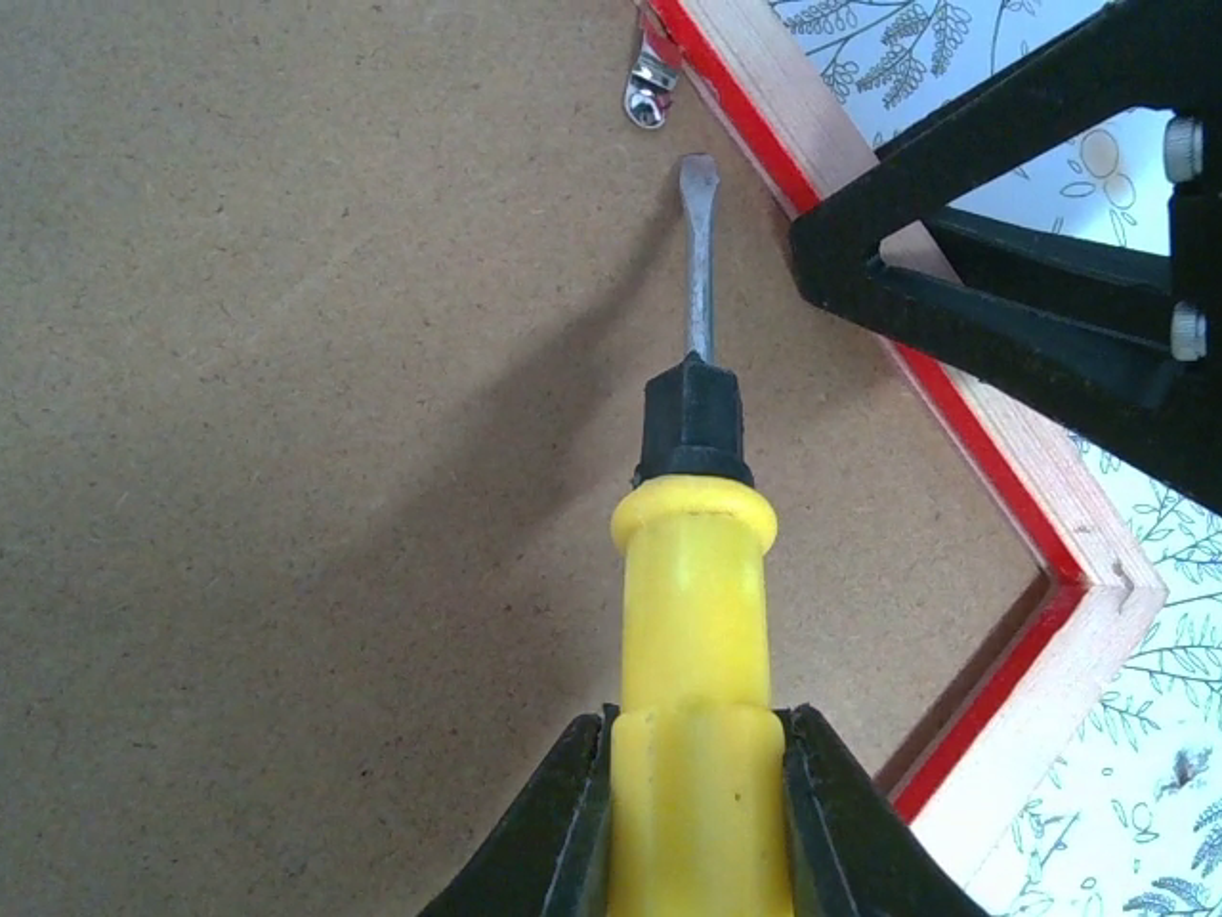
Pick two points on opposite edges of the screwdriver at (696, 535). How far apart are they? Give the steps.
Real size ≈ 1.9 cm
Endpoints: (611, 535), (774, 535)
Size in pixels = 774 - 611 = 163 px
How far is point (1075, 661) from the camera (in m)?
0.15
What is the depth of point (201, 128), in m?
0.11
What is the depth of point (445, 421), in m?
0.12
